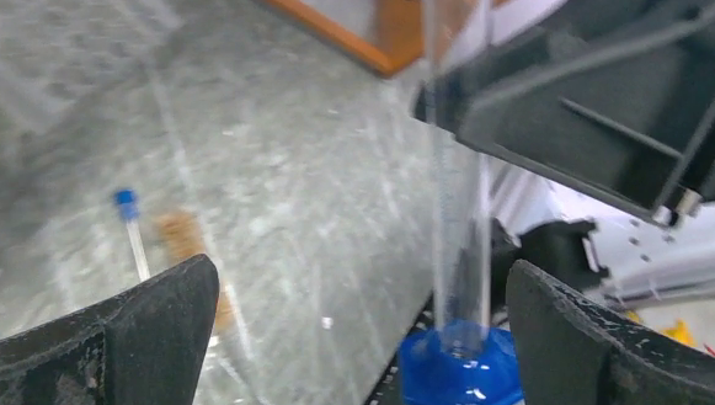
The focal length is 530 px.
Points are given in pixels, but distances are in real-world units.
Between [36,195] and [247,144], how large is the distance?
0.17 metres

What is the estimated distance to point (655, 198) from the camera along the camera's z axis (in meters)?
0.17

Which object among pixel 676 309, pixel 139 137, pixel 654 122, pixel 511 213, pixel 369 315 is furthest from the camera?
pixel 676 309

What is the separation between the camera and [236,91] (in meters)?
0.47

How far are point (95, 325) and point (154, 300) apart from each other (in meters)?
0.02

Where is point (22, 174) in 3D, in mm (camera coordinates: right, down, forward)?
(-209, -18, 339)

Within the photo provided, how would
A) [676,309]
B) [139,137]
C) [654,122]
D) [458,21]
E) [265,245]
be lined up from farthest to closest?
[676,309], [265,245], [139,137], [654,122], [458,21]

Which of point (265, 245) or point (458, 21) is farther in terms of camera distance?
point (265, 245)

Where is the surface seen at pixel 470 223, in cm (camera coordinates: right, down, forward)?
(3.7, 0.7, 17.1)

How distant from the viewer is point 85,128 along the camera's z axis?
0.37 m

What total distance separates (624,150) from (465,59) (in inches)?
2.61

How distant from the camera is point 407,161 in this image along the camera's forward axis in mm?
610

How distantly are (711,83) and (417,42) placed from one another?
0.44 meters

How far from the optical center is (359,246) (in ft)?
1.69

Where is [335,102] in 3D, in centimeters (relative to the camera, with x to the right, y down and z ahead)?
(-2.2, -10.4, 55.7)

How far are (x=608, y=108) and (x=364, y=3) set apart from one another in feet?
1.75

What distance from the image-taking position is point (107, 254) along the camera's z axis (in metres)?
0.36

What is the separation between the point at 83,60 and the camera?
1.273 ft

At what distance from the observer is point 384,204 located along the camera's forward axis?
21.93 inches

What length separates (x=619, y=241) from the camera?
0.50 metres

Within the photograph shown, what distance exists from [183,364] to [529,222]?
682mm

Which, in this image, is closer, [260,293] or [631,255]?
[260,293]

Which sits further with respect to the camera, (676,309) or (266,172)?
(676,309)
